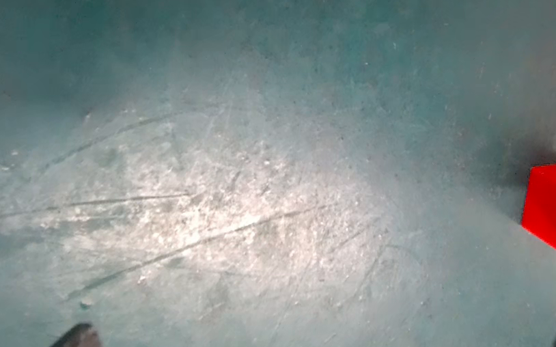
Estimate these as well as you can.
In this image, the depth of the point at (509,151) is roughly 21.1 cm.
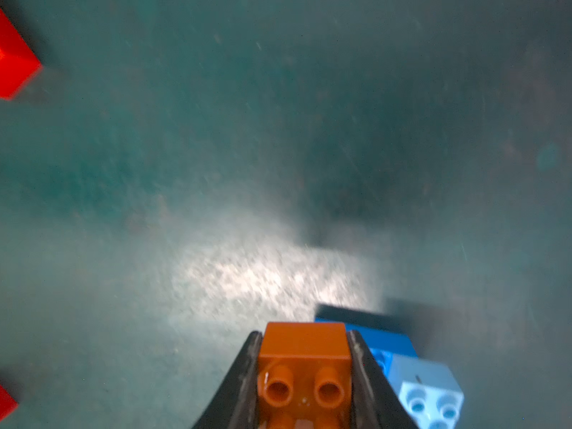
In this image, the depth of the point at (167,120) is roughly 14.9 cm.
